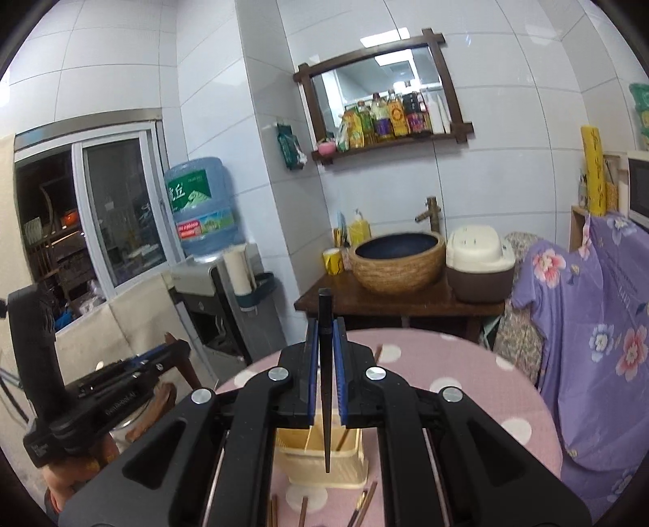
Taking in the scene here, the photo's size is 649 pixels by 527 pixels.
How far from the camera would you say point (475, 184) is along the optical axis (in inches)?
36.55

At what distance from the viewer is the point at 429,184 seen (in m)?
1.025

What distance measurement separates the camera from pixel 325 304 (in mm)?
118

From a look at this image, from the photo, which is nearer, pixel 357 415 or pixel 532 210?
pixel 357 415

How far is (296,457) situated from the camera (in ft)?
0.804

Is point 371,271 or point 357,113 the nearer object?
point 371,271

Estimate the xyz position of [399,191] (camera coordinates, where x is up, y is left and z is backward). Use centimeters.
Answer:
(33.2, -35.0, -109.9)

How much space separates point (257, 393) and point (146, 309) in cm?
111.3

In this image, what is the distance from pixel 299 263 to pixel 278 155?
46.7cm

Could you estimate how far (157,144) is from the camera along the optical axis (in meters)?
0.909

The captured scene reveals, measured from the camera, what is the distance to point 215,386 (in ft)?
3.752

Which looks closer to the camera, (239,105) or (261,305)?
(239,105)

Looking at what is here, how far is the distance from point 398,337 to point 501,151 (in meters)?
0.913

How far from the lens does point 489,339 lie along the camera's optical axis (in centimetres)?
69.0

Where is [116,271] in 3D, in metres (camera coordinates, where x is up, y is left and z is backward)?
(-0.040, 0.898, -0.795)

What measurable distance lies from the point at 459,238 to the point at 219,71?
1197mm

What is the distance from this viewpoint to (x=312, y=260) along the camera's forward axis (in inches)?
45.45

